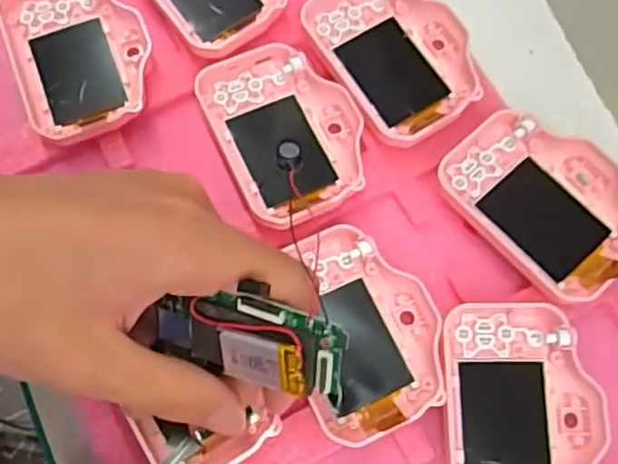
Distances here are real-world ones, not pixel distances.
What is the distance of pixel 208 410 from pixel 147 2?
0.204 metres

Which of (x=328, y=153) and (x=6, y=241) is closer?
(x=6, y=241)

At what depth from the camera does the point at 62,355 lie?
199 mm

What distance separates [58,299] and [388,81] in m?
0.181

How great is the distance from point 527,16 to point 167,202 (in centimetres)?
22.8

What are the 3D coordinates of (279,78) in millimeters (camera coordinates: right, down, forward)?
(-14, -71, 308)

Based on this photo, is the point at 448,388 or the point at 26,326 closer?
the point at 26,326

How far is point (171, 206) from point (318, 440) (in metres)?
0.120

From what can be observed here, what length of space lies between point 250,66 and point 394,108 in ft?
0.227

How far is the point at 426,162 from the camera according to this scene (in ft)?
0.981

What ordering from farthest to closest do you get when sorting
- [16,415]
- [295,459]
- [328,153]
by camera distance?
[16,415] → [328,153] → [295,459]

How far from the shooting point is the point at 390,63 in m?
0.310

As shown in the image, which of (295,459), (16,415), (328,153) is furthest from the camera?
(16,415)

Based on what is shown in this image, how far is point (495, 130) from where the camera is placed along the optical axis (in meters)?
0.297

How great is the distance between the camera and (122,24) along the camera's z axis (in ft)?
1.017

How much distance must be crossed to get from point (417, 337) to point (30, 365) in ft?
0.490

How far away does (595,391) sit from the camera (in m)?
0.260

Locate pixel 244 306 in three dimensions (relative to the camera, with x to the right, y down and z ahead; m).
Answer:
(-0.022, 0.025, 0.220)

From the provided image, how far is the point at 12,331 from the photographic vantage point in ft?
0.646

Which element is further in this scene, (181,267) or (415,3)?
(415,3)

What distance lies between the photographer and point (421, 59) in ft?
1.027

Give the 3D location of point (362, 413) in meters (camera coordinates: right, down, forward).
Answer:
(0.021, 0.072, 0.261)

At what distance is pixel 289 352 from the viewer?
216mm
